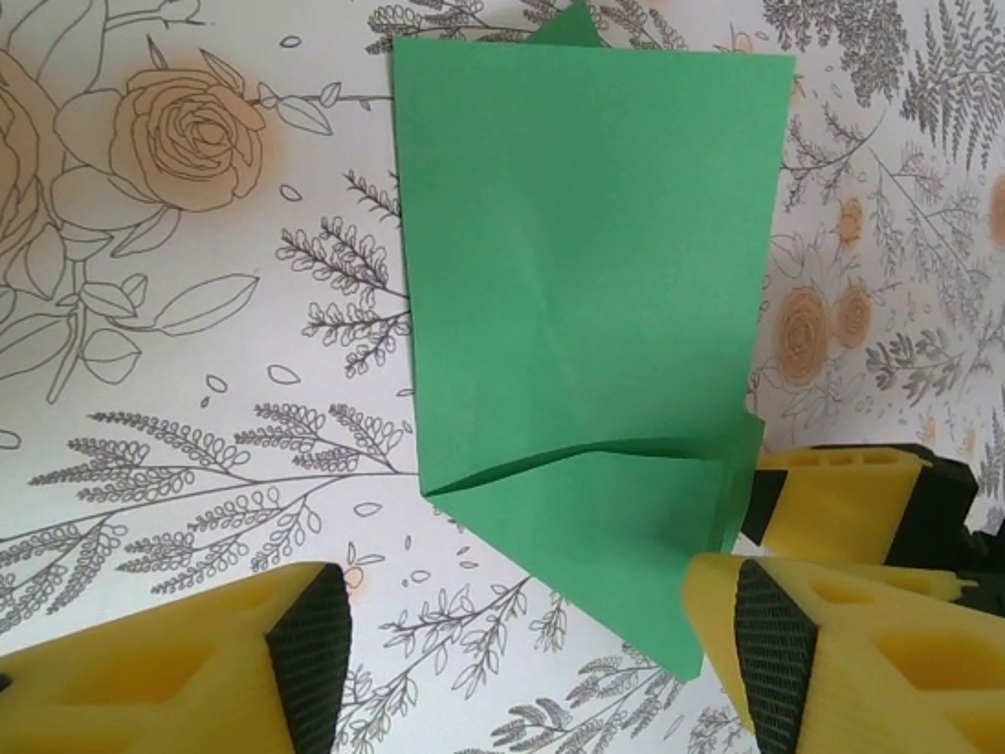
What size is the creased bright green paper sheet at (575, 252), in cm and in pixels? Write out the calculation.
True span ≈ 15.1 cm
Opposite edges: (547, 585), (595, 33)
Span in pixels = √((595 - 547)² + (585 - 33)²) = 554 px
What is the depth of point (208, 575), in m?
0.140
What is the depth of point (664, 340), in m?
0.189
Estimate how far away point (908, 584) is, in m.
0.154
